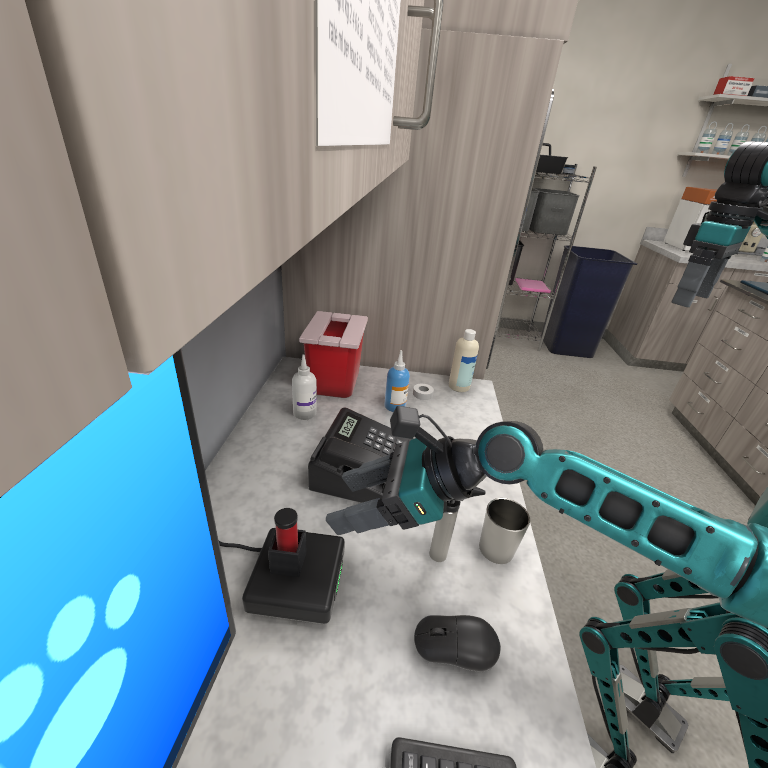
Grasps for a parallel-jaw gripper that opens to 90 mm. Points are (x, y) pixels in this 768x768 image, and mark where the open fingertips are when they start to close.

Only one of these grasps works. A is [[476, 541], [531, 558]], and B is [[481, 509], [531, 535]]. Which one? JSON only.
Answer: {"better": "B", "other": "slips"}

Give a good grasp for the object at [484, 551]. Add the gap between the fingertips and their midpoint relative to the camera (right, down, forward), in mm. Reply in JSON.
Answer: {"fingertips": [[477, 515], [531, 539]], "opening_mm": 88, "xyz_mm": [193, 230, 656]}

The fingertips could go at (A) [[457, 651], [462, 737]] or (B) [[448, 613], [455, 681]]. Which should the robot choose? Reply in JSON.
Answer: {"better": "B", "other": "finger_hits_object"}

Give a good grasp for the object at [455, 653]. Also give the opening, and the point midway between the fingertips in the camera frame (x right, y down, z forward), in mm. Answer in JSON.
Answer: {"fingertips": [[456, 612], [461, 685]], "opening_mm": 90, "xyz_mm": [99, 346, 538]}

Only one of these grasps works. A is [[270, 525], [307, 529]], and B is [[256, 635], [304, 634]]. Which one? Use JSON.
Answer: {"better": "A", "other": "misses"}

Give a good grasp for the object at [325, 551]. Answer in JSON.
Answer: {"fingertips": [[258, 543], [314, 525]]}

